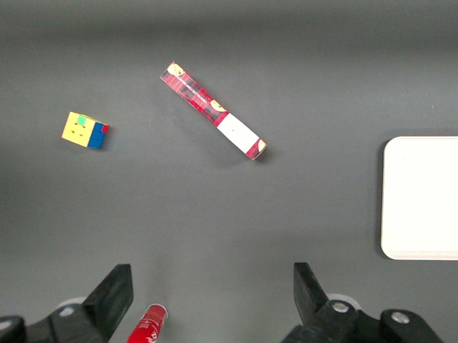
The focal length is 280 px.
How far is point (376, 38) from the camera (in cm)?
56.5
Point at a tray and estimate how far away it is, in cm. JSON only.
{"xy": [421, 197], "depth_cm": 58.6}
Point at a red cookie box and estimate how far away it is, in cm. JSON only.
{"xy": [213, 110], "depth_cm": 51.7}
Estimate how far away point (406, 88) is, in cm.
57.0
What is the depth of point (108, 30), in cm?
57.9
